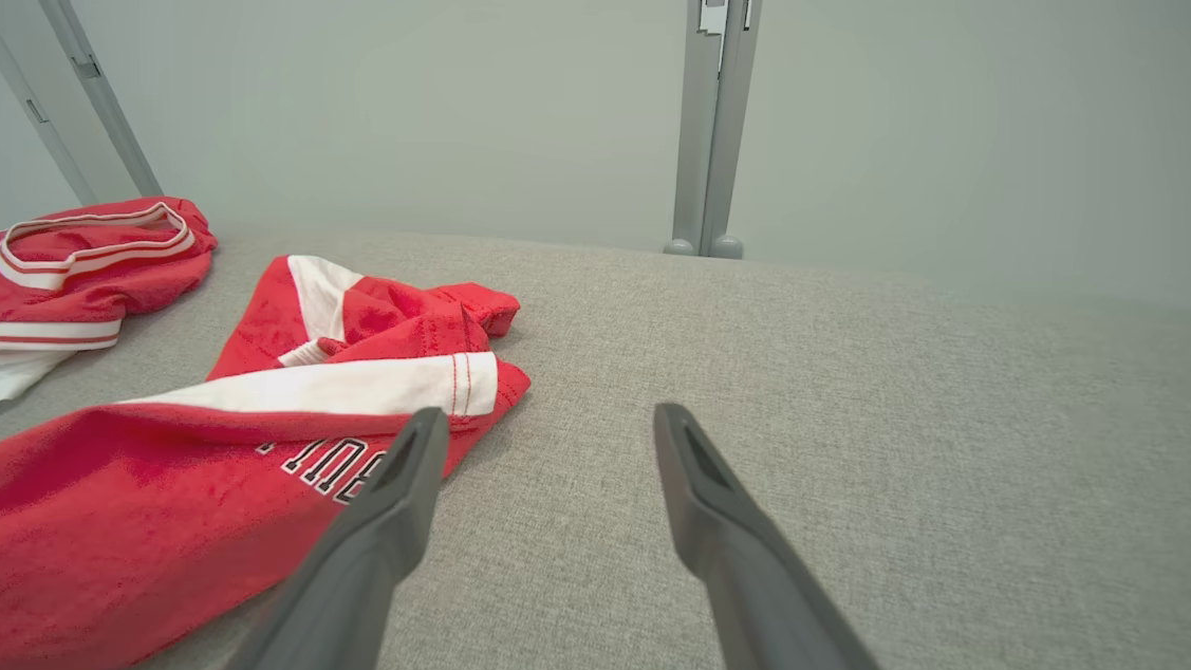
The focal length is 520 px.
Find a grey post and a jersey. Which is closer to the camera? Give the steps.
Grey post: pixel (724, 128), depth ≈ 56.1 cm
Jersey: pixel (34, 275), depth ≈ 31.5 cm
Compare the depths: 31.5 < 56.1
Closer: jersey
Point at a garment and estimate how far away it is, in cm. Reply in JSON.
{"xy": [117, 508], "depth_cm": 14.8}
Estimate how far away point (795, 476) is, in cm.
20.0
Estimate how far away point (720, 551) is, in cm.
7.4
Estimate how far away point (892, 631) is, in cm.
15.5
